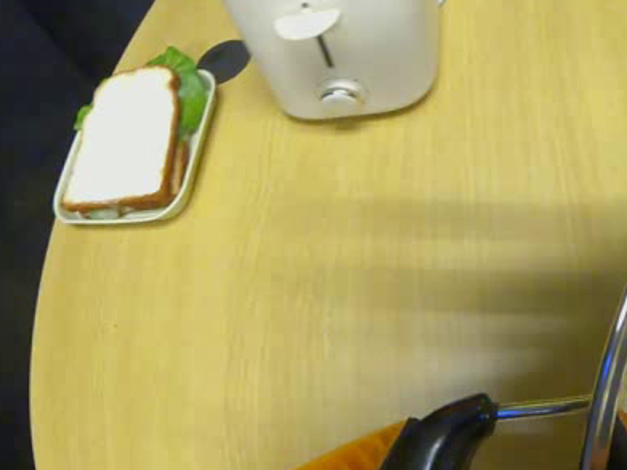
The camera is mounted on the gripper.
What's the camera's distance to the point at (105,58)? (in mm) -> 674 millimeters
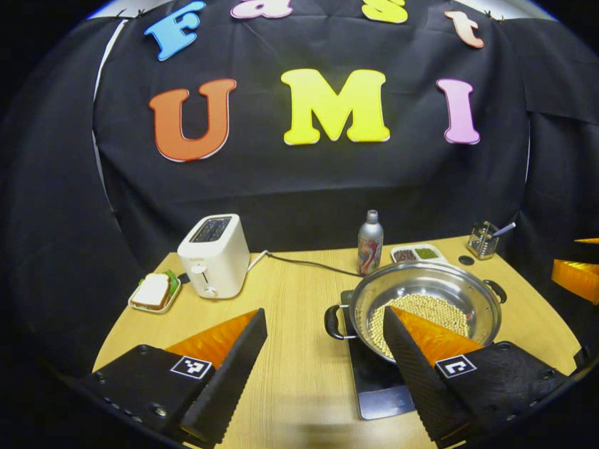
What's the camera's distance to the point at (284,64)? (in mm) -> 524 millimeters
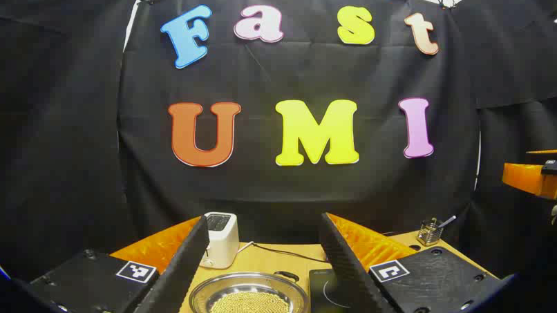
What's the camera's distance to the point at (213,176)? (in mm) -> 836 millimeters
